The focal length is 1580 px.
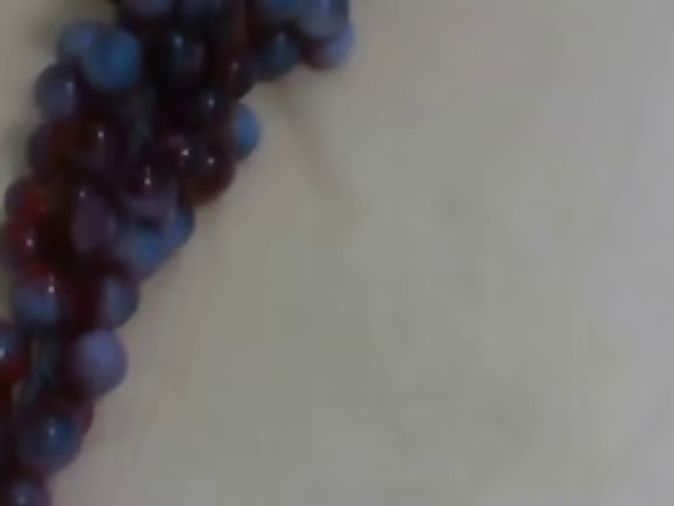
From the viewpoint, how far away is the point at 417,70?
0.491m

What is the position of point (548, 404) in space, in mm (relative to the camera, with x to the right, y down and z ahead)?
(55, 40, 418)

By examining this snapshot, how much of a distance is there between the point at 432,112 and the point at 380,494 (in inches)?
5.13

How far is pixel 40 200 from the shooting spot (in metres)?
0.436

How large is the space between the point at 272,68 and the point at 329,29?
2.0 cm

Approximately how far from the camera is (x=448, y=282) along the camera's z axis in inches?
17.45

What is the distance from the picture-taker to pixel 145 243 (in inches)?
17.01

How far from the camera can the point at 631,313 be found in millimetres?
435

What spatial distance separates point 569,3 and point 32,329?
20.2cm

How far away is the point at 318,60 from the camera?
490 mm

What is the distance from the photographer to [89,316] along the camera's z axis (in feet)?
1.368

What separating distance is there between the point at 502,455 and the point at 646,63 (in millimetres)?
144

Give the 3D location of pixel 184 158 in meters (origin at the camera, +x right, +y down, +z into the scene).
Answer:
(-0.043, -0.027, 0.445)

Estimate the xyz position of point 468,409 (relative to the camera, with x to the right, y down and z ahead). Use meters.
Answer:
(0.035, 0.041, 0.418)

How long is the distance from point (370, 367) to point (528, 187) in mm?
76

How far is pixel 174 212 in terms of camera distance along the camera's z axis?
1.446 ft

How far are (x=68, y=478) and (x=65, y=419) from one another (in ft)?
0.057

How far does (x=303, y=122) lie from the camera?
48.0 centimetres
